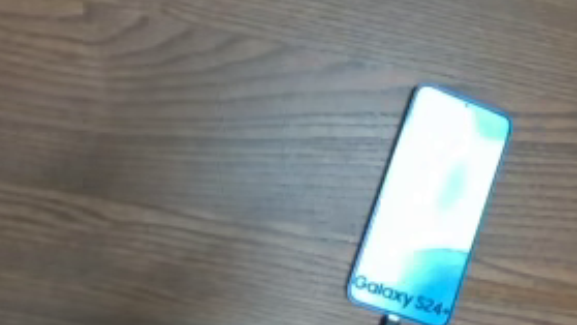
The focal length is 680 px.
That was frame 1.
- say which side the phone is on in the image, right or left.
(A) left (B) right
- B
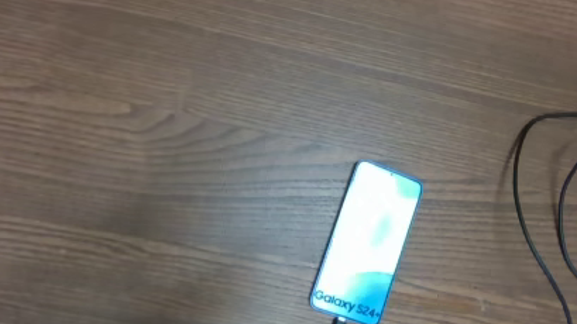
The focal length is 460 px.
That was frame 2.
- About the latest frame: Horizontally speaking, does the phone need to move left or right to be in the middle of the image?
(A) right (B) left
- B
